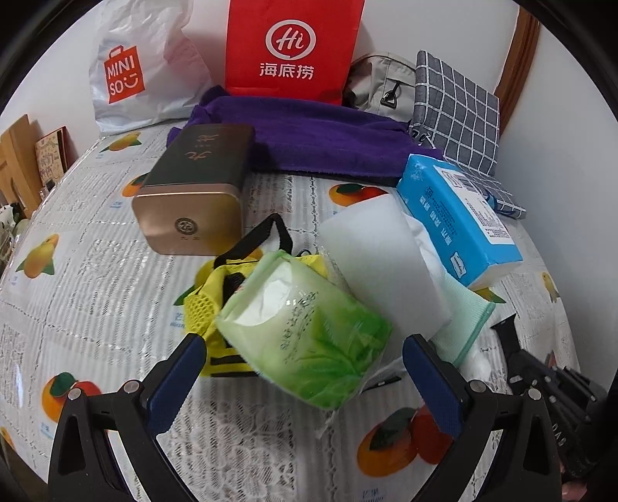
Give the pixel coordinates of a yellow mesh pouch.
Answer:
(211, 305)

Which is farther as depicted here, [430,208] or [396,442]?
[430,208]

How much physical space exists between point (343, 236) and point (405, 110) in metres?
0.43

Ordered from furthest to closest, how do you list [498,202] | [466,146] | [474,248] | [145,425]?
[466,146] > [498,202] > [474,248] > [145,425]

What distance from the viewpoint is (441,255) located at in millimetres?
215

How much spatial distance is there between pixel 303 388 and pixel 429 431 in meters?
0.10

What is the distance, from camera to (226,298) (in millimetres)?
133

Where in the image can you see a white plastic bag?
(139, 66)

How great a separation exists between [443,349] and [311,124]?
0.38 m

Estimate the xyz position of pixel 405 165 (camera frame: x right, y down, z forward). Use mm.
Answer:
(123, -125, 252)

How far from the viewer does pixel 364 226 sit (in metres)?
0.10

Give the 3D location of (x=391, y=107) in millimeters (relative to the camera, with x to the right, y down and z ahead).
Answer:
(170, -314, 365)

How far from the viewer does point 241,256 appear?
0.15m

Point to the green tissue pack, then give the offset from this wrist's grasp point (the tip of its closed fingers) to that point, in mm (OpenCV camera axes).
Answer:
(309,332), offset (2, -5, -23)

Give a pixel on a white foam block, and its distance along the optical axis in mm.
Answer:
(382, 267), 103 mm

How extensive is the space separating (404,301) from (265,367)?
0.07m

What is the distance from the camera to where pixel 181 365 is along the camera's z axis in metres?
0.08

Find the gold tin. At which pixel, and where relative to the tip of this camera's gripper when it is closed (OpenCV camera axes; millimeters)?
(197, 197), offset (-68, -79, 4)

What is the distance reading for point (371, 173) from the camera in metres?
0.26

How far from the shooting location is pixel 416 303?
108 mm

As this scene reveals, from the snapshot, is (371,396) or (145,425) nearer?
(145,425)

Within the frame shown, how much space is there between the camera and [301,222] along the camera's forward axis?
0.714 feet

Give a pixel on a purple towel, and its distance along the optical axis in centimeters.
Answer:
(321, 135), 33.3 centimeters
